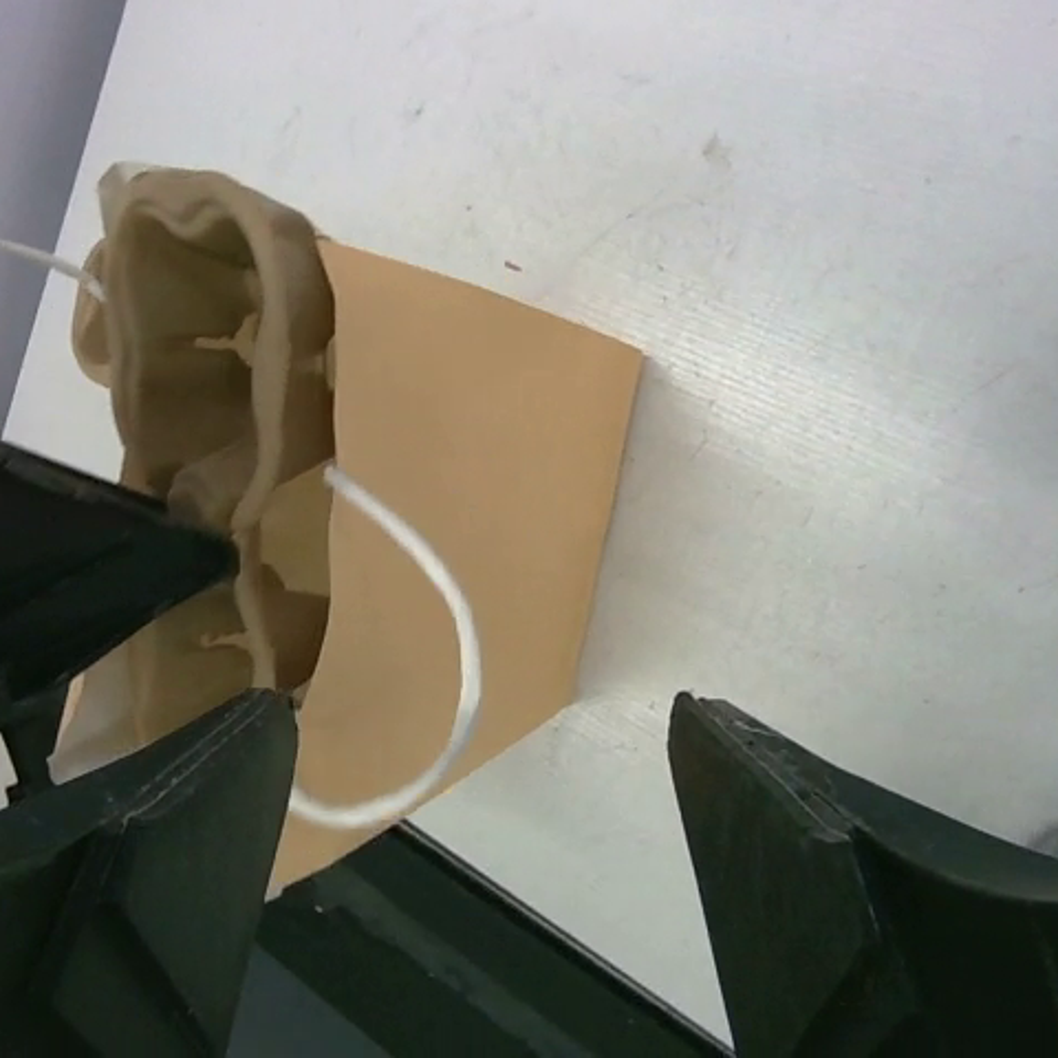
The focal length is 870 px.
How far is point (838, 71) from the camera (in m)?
0.438
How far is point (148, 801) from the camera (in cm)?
9.1
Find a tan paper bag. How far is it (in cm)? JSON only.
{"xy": [474, 408], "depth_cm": 31.3}
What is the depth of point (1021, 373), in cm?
40.8
